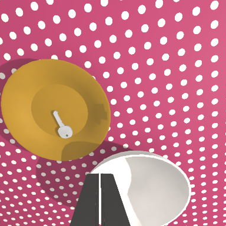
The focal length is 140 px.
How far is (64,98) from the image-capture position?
207 mm

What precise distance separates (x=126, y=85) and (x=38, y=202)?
0.304 metres

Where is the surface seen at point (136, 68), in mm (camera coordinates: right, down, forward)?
(32, -62, 203)

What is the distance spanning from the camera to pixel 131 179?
0.274 metres

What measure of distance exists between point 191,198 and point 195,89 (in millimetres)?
229

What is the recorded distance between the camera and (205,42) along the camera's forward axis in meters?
0.198

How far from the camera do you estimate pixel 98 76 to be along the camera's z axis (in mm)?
203

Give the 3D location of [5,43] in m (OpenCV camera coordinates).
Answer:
(-0.145, -0.093, 0.178)

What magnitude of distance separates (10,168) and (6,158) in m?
0.024

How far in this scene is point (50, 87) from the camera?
0.655ft

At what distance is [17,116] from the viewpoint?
0.203 meters

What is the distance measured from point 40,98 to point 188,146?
25.6 cm

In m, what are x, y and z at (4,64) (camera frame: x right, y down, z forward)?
(-0.154, -0.069, 0.187)

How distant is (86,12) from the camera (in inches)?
6.82

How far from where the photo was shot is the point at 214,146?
26.1 cm

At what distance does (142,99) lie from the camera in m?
0.221
